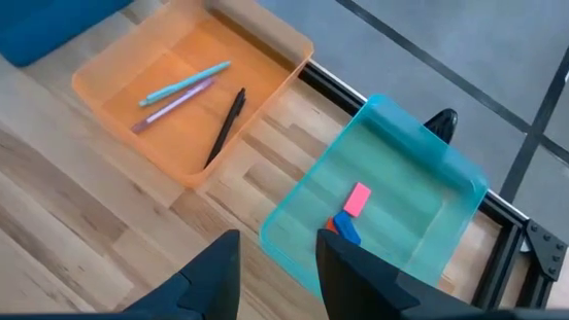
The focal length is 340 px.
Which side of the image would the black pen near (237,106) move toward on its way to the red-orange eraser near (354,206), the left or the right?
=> right
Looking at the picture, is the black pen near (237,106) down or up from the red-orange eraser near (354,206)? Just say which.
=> up
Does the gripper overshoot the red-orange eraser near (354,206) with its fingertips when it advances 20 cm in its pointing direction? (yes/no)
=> no
